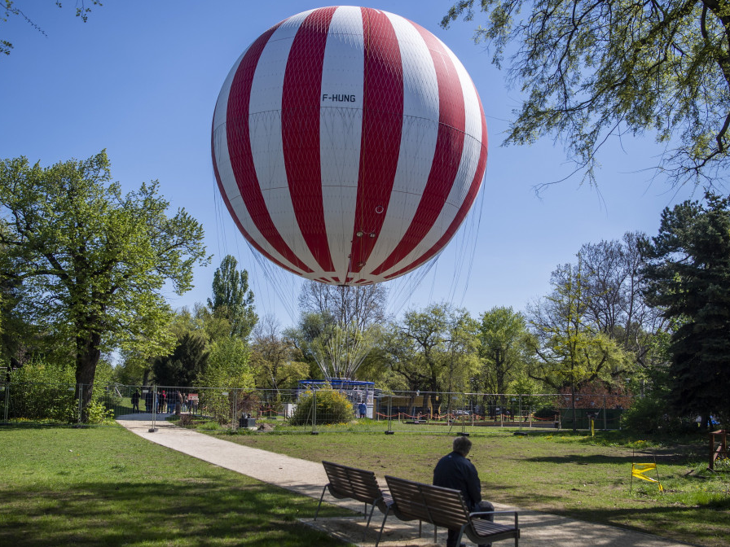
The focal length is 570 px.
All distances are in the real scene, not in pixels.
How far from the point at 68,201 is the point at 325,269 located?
56.9 feet

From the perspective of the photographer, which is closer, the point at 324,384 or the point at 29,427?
the point at 29,427

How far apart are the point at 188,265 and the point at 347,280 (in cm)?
1564

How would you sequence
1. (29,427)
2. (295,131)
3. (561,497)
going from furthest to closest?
(29,427) → (295,131) → (561,497)

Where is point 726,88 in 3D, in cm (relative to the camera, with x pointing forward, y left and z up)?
(1286, -830, 425)

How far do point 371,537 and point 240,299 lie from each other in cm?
6872

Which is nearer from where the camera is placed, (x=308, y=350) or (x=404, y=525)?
(x=404, y=525)

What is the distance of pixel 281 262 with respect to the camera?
15611 mm

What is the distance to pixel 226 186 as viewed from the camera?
1483cm

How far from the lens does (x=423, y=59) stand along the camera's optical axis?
44.5ft

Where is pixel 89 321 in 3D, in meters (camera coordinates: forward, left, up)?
(25.75, 12.20, -2.13)

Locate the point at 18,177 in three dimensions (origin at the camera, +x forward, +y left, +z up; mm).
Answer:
(26958, 15855, 4365)

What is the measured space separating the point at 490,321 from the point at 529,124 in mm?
47262

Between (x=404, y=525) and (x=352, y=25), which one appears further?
(x=352, y=25)

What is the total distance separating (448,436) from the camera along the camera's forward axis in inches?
978

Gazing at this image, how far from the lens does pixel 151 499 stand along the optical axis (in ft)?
28.2

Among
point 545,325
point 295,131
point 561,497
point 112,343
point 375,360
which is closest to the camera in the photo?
point 561,497

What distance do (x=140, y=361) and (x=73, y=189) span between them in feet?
29.3

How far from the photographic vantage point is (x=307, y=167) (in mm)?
12945

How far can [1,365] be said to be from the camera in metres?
30.3

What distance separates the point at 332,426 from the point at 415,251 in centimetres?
1313

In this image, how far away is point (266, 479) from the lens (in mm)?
11366

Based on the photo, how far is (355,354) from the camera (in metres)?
40.0
